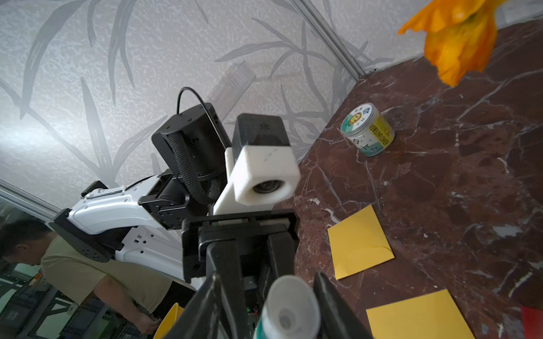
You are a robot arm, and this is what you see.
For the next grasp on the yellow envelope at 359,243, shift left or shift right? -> Easy: right.
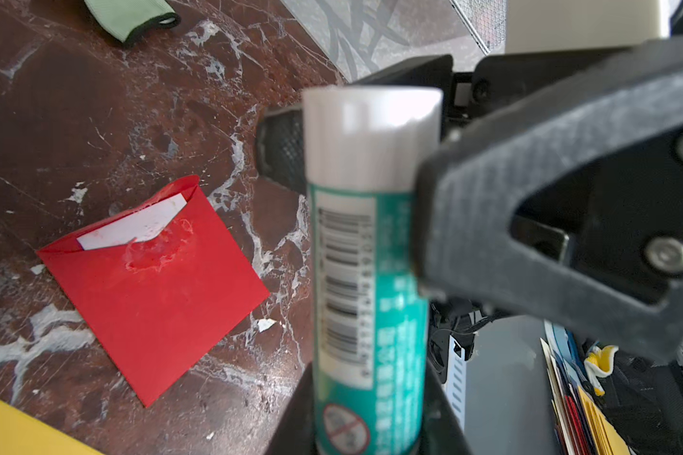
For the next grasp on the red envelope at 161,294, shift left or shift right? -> Easy: left.
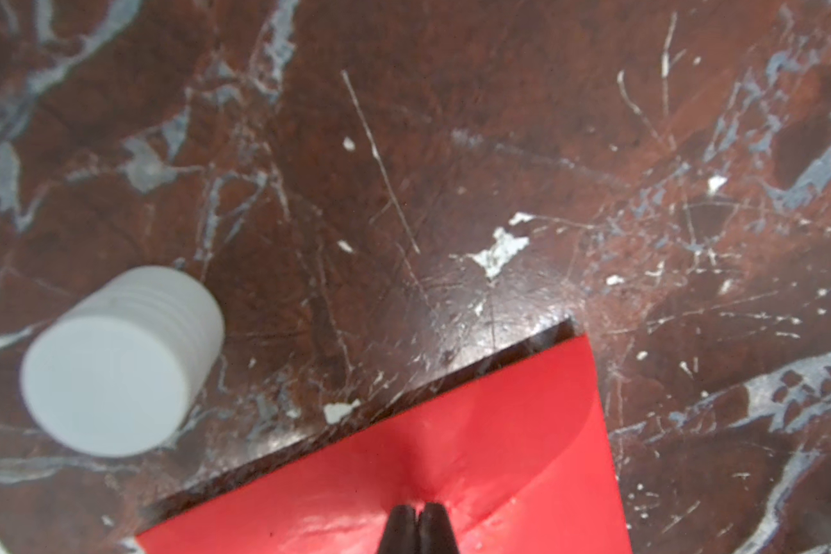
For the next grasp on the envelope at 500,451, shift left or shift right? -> Easy: right.
